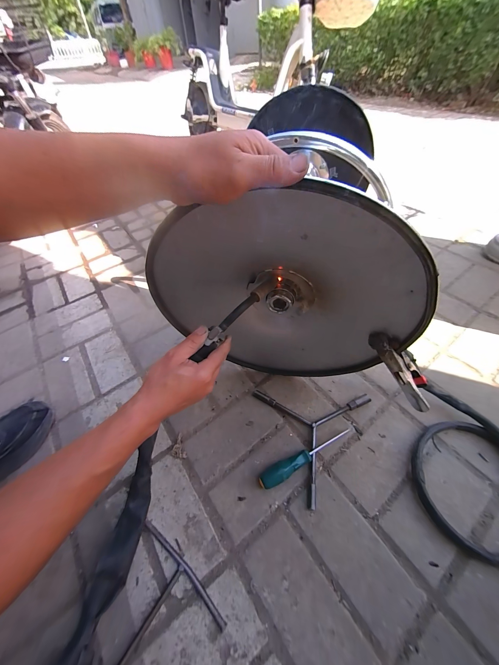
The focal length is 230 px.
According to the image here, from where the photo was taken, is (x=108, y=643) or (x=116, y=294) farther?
(x=116, y=294)

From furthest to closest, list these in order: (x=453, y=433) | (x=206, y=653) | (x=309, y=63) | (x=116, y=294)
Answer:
(x=309, y=63) > (x=116, y=294) > (x=453, y=433) > (x=206, y=653)

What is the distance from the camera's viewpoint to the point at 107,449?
246 millimetres

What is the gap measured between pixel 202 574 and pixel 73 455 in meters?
0.274

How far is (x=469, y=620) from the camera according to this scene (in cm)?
30.3

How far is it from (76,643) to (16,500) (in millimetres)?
247

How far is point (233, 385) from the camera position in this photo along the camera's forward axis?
1.739 feet

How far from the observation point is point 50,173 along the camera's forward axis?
18.8 cm

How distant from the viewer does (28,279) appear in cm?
82.3

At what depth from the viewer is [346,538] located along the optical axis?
361 mm

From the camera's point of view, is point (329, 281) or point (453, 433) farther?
point (453, 433)

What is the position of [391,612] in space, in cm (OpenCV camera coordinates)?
(18.8, 37.2, 31.1)

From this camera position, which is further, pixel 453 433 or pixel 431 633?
pixel 453 433

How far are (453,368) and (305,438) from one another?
0.375m

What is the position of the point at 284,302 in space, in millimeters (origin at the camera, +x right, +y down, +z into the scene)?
(57, -49, 381)

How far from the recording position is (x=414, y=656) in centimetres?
29.0

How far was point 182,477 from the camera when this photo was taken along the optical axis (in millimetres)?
425

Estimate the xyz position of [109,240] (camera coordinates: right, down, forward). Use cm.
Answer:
(-57.2, -37.5, 95.7)

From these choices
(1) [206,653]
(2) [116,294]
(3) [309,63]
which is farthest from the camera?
(3) [309,63]

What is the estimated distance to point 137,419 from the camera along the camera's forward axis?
0.867ft

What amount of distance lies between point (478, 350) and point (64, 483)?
30.95 inches

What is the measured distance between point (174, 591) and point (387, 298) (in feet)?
1.673

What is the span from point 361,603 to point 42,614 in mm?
443
